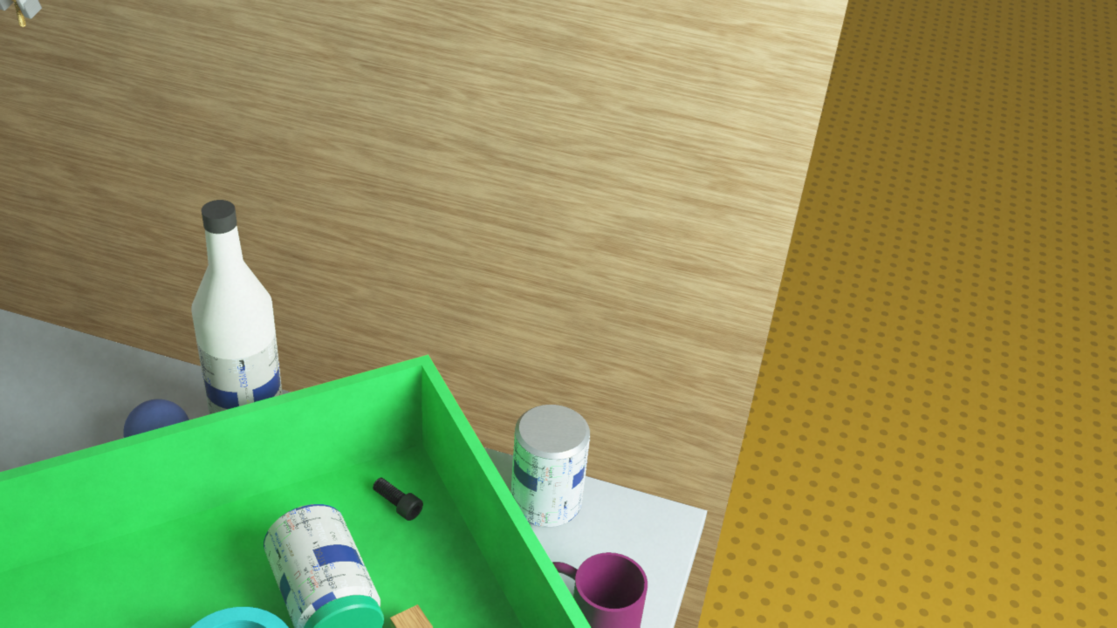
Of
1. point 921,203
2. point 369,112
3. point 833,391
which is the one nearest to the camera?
point 369,112

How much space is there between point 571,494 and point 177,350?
2.860 feet

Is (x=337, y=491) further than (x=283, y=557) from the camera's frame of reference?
Yes

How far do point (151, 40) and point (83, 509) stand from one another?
2.048 feet

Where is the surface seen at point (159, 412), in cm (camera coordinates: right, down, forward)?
(-40.5, 10.1, 122.8)

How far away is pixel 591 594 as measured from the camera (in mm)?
1147

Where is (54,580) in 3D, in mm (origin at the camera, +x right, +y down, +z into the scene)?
(-475, 251, 1141)

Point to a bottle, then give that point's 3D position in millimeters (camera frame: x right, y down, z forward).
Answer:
(233, 320), at (-308, 6, 1146)

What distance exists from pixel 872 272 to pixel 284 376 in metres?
1.48

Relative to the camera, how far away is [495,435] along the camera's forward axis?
1.73 m

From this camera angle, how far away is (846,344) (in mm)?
2548

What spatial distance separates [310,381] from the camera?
178.5 centimetres

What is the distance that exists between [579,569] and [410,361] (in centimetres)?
28.3

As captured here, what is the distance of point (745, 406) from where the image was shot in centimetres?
155.0

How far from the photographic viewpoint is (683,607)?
6.032 feet

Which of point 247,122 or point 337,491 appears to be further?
point 247,122

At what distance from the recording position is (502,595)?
1.16 m

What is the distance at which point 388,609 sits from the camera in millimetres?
1142

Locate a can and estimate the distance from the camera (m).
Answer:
(550,464), 1.166 m
